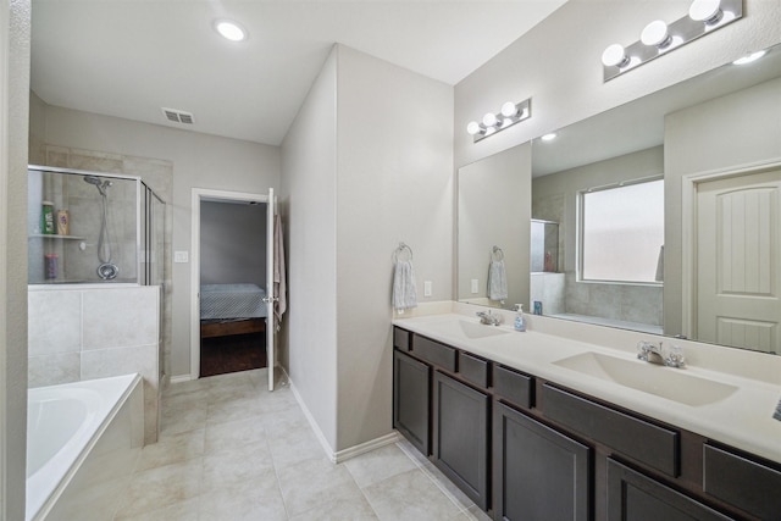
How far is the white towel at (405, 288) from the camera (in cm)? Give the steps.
Edges: (404, 260), (404, 310)
Physical size: about 35.1 cm
Size in the image = 310 - 260 = 50 px
Focal length: about 310 px
Distance from the camera = focal length * physical size / size in the image = 310 * 35.1 / 50 = 217.6 cm
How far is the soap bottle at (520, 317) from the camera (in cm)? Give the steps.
Edges: (520, 303), (520, 332)
Physical size: about 17.4 cm
Size in the image = 332 - 303 = 29 px
Distance from the camera = focal length * physical size / size in the image = 310 * 17.4 / 29 = 186.0 cm
